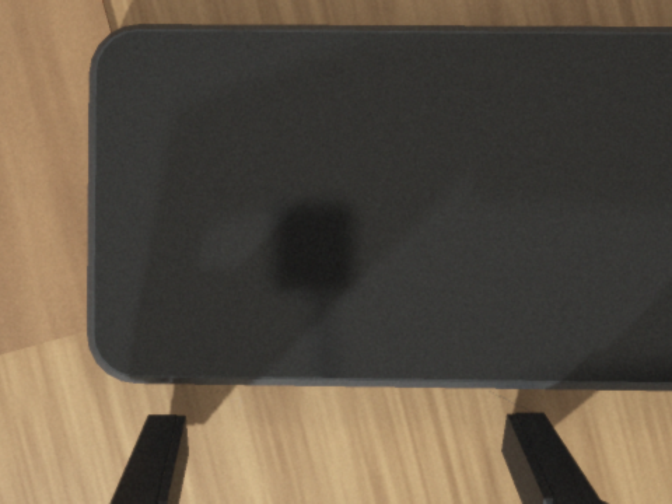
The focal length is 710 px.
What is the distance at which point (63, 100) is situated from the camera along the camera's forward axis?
142mm

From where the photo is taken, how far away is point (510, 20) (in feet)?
0.479

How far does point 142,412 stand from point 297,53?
0.078 metres

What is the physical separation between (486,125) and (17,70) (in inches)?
3.69

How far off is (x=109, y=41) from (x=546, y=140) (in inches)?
3.34

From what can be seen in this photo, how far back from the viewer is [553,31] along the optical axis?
0.448 ft

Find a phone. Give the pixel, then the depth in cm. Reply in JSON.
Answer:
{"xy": [420, 206], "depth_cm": 13.6}

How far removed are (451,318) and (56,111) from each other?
0.290ft

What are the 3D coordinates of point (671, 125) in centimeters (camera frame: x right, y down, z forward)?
(6.3, -2.4, 13.7)

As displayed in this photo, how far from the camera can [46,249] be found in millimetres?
142

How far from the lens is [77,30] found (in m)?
0.142

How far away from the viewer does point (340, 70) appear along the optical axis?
0.135m

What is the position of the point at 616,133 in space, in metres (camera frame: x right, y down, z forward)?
(0.053, -0.022, 0.137)

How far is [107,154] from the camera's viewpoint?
13.4 cm

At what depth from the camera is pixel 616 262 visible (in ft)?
0.450
